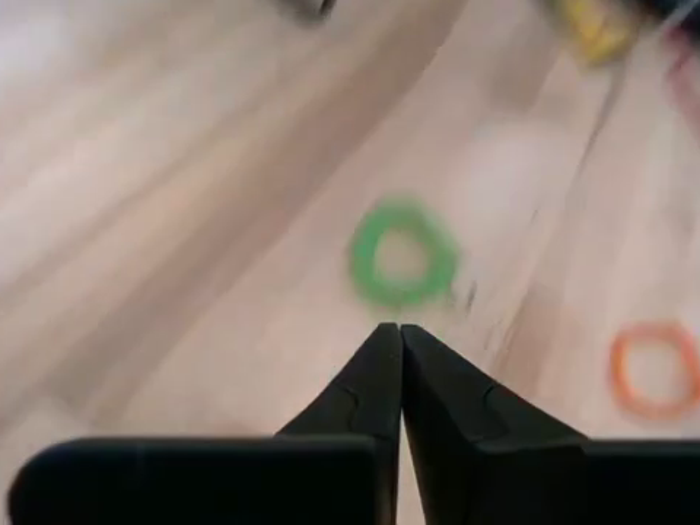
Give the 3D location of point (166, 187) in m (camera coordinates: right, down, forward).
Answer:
(-0.073, -0.030, 0.190)

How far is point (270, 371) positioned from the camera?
0.173m

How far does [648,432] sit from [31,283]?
27.0cm

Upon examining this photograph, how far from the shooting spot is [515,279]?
23.5cm

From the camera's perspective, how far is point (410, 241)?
221 millimetres

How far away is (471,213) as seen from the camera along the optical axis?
0.799 ft

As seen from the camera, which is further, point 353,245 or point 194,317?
point 353,245

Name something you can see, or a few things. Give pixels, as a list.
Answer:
- green ring [401,255]

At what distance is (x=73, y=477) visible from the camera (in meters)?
0.035

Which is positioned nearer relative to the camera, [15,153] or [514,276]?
[15,153]

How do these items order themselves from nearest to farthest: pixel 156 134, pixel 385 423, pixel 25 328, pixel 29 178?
pixel 385 423, pixel 25 328, pixel 29 178, pixel 156 134

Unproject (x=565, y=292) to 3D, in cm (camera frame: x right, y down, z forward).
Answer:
(11.2, 1.6, 24.4)

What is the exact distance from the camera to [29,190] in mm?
170

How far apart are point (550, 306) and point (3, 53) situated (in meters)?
0.266

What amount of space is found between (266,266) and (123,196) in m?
0.060

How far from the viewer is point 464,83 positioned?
0.288 meters

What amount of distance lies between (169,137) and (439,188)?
0.130 meters

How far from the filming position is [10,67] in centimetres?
18.8
